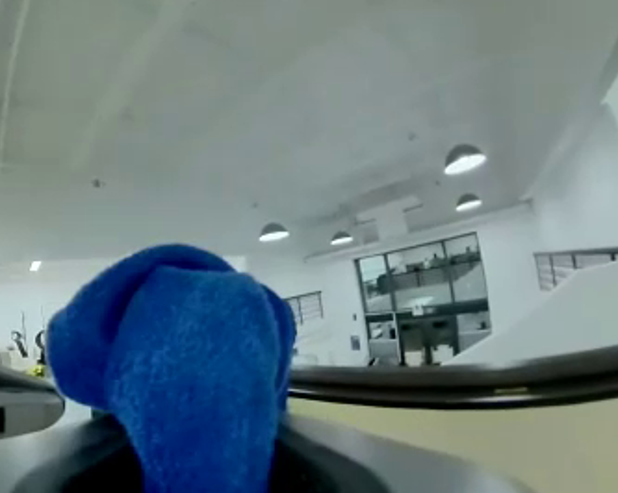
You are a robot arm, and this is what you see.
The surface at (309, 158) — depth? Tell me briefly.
The scene depth at the surface at (309, 158) is 4.40 metres.
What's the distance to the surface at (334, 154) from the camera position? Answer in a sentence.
The surface at (334, 154) lies at roughly 4.43 metres from the camera.
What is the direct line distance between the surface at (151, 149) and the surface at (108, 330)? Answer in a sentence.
The estimated distance from the surface at (108, 330) to the surface at (151, 149) is 3.94 metres.
